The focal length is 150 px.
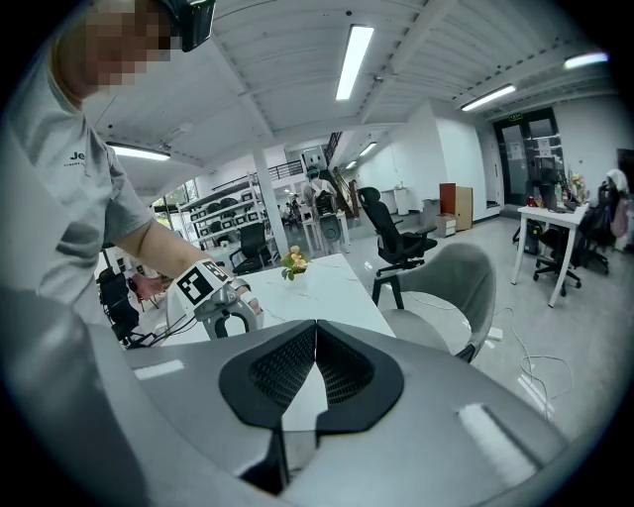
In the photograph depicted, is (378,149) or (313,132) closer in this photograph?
(313,132)

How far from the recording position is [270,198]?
327.1 centimetres

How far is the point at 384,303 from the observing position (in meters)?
1.419

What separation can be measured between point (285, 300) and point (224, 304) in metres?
0.277

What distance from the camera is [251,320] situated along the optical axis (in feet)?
0.802

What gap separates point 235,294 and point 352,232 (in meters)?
3.863

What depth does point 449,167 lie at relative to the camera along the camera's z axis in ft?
7.240

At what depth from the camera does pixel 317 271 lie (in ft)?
2.089

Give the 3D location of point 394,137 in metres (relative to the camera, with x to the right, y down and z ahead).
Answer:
(2.153, -3.023, 3.369)

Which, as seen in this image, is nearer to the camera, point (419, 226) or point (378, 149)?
point (419, 226)

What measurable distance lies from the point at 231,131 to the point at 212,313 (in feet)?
11.215

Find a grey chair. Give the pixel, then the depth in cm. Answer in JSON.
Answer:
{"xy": [451, 288], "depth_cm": 50.2}

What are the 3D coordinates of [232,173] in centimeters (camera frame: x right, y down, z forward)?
(-458.6, -384.8, 697.0)

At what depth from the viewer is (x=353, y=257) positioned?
2703mm

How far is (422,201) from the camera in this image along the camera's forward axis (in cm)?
280.4

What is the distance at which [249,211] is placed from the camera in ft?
9.584

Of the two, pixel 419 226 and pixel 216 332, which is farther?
pixel 419 226

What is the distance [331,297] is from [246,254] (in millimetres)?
2335
